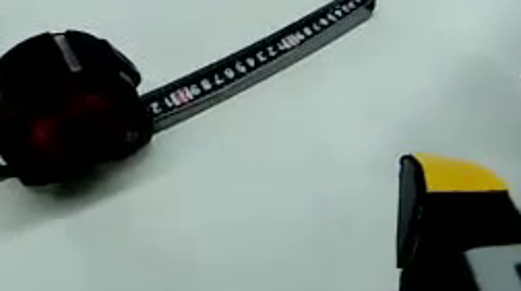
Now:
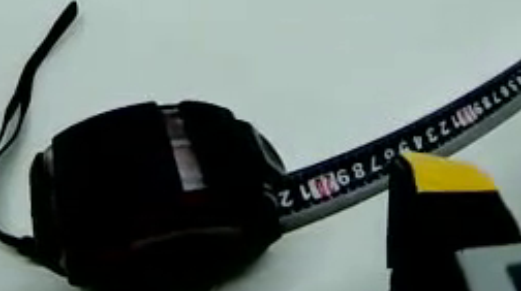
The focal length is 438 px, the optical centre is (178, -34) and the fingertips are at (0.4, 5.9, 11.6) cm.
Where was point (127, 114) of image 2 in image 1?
[41, 39]
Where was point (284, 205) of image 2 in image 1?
[155, 112]
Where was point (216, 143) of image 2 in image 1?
[92, 48]
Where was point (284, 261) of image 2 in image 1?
[163, 150]
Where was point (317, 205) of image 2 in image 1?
[178, 109]
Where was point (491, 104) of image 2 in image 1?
[311, 31]
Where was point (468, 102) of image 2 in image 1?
[290, 32]
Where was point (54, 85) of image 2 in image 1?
out of view
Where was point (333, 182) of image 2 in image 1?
[188, 94]
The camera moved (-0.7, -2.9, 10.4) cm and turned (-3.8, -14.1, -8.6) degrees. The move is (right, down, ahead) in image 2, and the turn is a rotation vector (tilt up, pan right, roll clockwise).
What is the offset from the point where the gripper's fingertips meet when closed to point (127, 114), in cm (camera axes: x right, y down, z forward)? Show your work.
Match in image 1: (41, 39)
Lens distortion: small
Corrected for the turn = (41, 39) rotated by (3.8, 14.1, 8.6) degrees = (147, -6)
Disparity in y = -6 − 114 = -120 px
Pixels from centre = -6 − (-34) = 28 px
Depth = (focal length × move down − pixels from centre × move ahead) ÷ disparity = (438 × (-2.9) − 28 × 10.4) ÷ (-120) = (-1270.2 − 291.2) ÷ (-120) = -1561.4 ÷ (-120) = 13.0 cm
Right of the camera ≈ -1.6 cm
Down from the camera ≈ 4.6 cm
Offset = (right, down, depth) − fingertips = (-1.6, 4.6, 13.0) − (0.4, 5.9, 11.6) = (-2.0, -1.3, 1.4) cm
Is that point where the fingertips would close? maybe
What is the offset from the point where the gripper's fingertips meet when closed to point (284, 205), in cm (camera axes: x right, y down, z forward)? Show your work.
Match in image 1: (155, 112)
Lens distortion: too large to triangulate
Estimated depth ≈ 16.8 cm
Right of the camera ≈ 4.7 cm
Down from the camera ≈ 10.5 cm
Offset = (right, down, depth) − fingertips = (4.7, 10.5, 16.8) − (0.4, 5.9, 11.6) = (4.3, 4.6, 5.2) cm
Is that point where the fingertips would close? no
